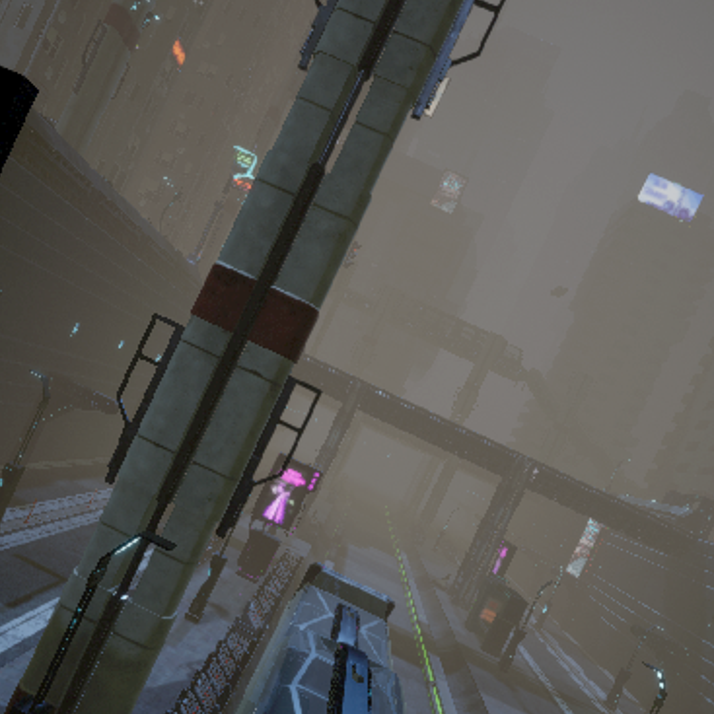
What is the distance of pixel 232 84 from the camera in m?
59.9

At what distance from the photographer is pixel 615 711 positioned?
35.5 m

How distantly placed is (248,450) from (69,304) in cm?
2097

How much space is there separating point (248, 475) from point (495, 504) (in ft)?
125

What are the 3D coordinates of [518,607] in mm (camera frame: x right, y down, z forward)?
(9190, 14517, 34616)

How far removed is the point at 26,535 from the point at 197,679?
34.4 ft

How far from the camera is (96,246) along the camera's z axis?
95.0 feet

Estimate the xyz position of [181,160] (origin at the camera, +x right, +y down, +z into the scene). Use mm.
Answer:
(-16247, -17606, 59019)

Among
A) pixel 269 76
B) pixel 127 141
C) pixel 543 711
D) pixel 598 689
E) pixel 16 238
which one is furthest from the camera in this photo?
pixel 269 76

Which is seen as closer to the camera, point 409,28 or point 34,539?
point 409,28

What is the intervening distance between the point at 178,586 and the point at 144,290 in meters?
26.9

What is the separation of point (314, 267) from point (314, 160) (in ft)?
7.41

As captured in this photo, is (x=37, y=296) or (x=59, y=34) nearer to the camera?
(x=37, y=296)

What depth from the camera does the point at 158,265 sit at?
1472 inches

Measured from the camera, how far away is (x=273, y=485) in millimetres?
28718

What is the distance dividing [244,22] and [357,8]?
54.5 metres

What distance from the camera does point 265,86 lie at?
234 feet

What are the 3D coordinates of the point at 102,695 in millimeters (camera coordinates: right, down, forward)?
(-4879, 6477, 11005)

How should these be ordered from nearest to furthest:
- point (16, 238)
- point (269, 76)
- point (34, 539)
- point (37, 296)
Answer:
point (34, 539)
point (16, 238)
point (37, 296)
point (269, 76)

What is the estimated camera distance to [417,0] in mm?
12716

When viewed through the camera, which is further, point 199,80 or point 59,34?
point 199,80

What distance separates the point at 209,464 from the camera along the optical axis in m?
11.6

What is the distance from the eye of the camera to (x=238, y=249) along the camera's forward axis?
39.8ft
